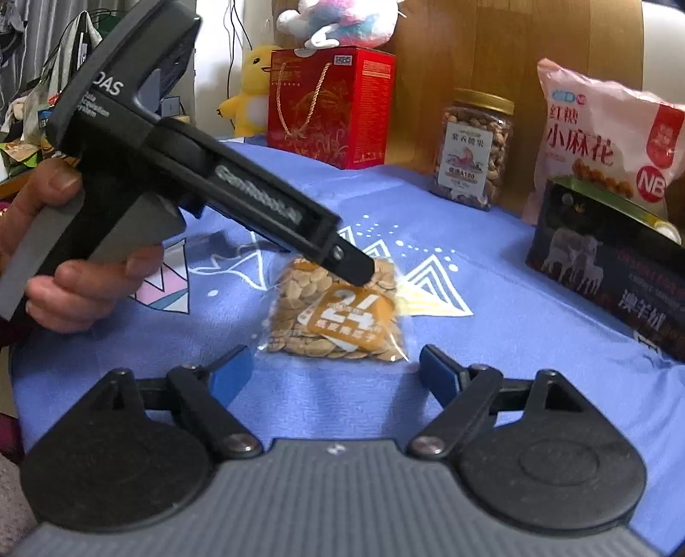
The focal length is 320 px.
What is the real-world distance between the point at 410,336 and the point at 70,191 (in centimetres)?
18.4

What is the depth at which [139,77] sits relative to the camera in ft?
0.29

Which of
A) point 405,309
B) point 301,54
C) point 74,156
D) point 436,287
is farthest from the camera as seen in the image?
point 301,54

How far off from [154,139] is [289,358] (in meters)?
0.12

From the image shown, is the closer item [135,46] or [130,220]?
[135,46]

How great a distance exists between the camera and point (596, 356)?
149 millimetres

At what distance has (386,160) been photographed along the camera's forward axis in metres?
0.53

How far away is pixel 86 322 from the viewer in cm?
13.1

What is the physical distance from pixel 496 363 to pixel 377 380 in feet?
0.23

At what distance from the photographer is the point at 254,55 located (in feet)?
1.65

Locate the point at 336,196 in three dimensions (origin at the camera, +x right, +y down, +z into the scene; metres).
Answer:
(0.002, -0.086, 0.338)

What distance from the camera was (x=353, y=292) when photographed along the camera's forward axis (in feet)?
0.60

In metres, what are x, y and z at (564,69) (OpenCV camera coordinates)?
(0.293, -0.263, 0.262)

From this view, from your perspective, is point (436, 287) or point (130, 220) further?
point (436, 287)

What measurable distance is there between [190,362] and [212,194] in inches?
3.47

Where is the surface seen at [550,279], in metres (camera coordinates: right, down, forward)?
(0.189, 0.004, 0.234)

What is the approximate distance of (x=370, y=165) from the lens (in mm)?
497

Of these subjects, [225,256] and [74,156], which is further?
[225,256]

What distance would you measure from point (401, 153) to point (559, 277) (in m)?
0.37

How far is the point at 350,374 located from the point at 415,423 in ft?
0.13

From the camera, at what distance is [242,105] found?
1.836ft

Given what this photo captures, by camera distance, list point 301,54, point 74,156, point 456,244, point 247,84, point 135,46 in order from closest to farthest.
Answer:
point 135,46
point 74,156
point 456,244
point 301,54
point 247,84

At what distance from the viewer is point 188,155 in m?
0.10
